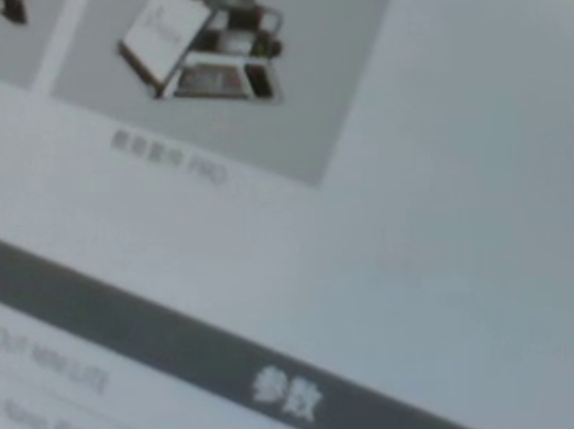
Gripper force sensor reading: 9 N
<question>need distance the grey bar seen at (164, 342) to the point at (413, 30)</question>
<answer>~0.051 m.</answer>
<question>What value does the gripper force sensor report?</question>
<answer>9 N</answer>
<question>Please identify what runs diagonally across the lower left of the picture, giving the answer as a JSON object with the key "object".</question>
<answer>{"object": "dark grey band with pale lettering"}</answer>
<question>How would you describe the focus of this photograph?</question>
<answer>The photograph is blurry, and the small text is difficult to read.</answer>
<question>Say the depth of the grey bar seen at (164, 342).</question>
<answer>~0.166 m.</answer>
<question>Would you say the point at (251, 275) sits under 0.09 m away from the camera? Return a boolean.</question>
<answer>False</answer>
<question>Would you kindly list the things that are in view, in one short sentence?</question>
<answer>The view shows a pale page or screen with pictures on grey panels, printed text and a dark band.</answer>
